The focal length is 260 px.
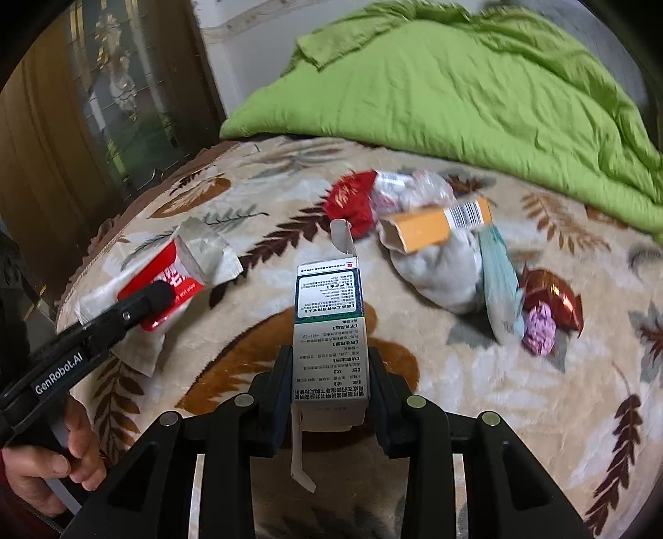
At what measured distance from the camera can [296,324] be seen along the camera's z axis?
11.7 centimetres

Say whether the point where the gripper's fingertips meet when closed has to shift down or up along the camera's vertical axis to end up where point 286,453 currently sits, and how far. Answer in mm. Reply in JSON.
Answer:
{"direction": "down", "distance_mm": 56}

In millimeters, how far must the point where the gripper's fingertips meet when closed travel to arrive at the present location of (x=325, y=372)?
28

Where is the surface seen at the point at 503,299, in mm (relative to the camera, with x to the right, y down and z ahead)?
(101, 7, 121)

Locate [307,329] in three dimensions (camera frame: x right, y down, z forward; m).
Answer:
(-0.009, 0.020, 0.114)

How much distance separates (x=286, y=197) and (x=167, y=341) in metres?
0.200

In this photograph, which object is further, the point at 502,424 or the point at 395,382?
the point at 395,382

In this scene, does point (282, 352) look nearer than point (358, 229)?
Yes

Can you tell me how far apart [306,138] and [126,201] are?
0.688 meters

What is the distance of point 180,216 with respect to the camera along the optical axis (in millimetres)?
344

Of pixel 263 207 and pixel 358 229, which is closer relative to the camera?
pixel 358 229

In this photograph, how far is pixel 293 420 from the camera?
9.9cm

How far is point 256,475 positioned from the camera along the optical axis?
0.110m

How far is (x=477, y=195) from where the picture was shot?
270mm

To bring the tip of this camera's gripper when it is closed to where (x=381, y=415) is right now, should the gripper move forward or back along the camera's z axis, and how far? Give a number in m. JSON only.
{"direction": "back", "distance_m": 0.051}

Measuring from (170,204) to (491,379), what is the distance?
51.0cm

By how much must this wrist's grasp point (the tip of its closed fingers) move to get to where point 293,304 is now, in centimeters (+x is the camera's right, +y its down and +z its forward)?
(-2.7, -2.2, 6.6)

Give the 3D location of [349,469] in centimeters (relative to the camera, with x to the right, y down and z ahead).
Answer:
(1.2, 9.6, 10.8)

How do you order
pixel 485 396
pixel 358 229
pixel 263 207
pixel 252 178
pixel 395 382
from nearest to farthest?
pixel 395 382
pixel 485 396
pixel 358 229
pixel 263 207
pixel 252 178

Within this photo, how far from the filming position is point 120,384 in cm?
15.6

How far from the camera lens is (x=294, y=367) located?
10.5 cm

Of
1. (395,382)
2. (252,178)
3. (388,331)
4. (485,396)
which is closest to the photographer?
(395,382)

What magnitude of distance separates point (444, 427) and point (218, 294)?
20.0 cm

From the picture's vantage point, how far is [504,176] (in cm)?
29.8

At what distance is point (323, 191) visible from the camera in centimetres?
28.9

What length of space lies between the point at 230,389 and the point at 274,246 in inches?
5.69

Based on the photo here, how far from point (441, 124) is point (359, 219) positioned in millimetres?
287
